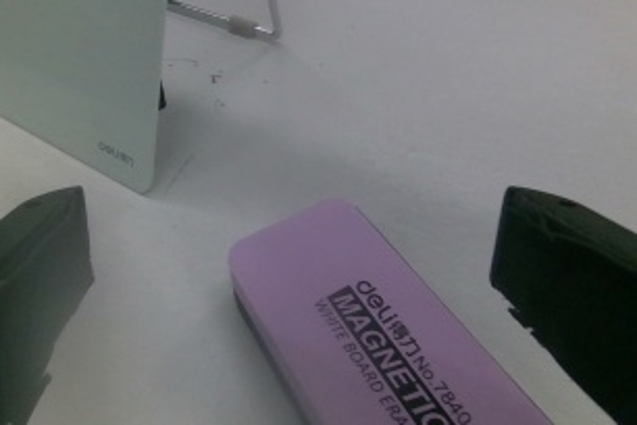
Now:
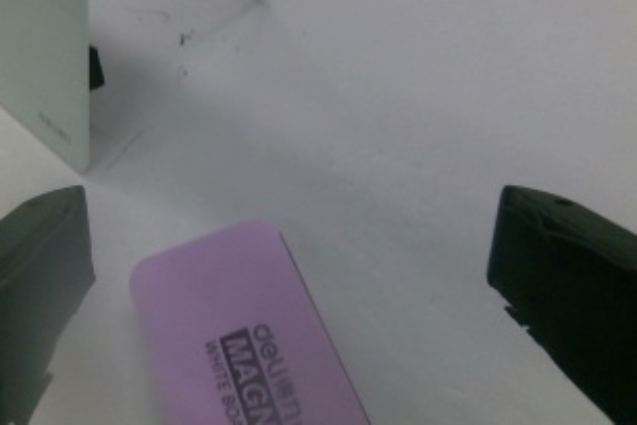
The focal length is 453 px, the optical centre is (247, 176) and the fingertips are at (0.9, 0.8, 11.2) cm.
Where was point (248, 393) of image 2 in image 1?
[367, 339]
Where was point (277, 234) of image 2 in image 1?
[355, 208]
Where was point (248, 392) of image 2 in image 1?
[367, 338]
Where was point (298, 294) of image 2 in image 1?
[388, 253]
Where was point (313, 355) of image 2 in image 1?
[416, 300]
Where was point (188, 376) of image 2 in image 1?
[306, 332]
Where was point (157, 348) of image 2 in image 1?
[270, 313]
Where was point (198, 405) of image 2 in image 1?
[322, 354]
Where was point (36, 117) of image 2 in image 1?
[95, 148]
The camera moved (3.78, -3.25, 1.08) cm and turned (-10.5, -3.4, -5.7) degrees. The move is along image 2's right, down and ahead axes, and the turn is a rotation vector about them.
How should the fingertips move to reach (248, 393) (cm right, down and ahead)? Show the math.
Match in image 1: (367, 339)
Lens distortion: small
With the camera's turn undone = (367, 339) rotated by (10.5, 3.4, 5.7) degrees = (377, 264)
Disparity in x = 377 - 248 = 129 px
Pixels from centre = 377 - 247 = 130 px
Depth = (focal length * move right - pixels from centre * move ahead) / disparity = (453 * 3.78 - 130 * 1.08) / 129 = (1712.34 - 140.4) / 129 = 1571.94 / 129 = 12.2 cm
Right of the camera = (x - centre x) * depth / focal length = (248 - 247) * 12.2 / 453 = 0.0 cm
Down from the camera = (y - centre y) * depth / focal length = (393 - 176) * 12.2 / 453 = 5.8 cm
From the fingertips = (right, down, depth) - fingertips = (0.0, 5.8, 12.2) - (0.9, 0.8, 11.2) = (-0.9, 5.0, 1.0) cm
Between the fingers? no
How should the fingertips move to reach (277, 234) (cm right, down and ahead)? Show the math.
Match in image 1: (355, 208)
Lens distortion: small
With the camera's turn undone = (355, 208) rotated by (10.5, 3.4, 5.7) degrees = (384, 137)
Disparity in x = 384 - 277 = 107 px
Pixels from centre = 384 - 247 = 137 px
Depth = (focal length * move right - pixels from centre * move ahead) / disparity = (453 * 3.78 - 137 * 1.08) / 107 = (1712.34 - 147.96) / 107 = 1564.38 / 107 = 14.6 cm
Right of the camera = (x - centre x) * depth / focal length = (277 - 247) * 14.6 / 453 = 1.0 cm
Down from the camera = (y - centre y) * depth / focal length = (234 - 176) * 14.6 / 453 = 1.9 cm
From the fingertips = (right, down, depth) - fingertips = (1.0, 1.9, 14.6) - (0.9, 0.8, 11.2) = (0.1, 1.1, 3.4) cm
Between the fingers? no
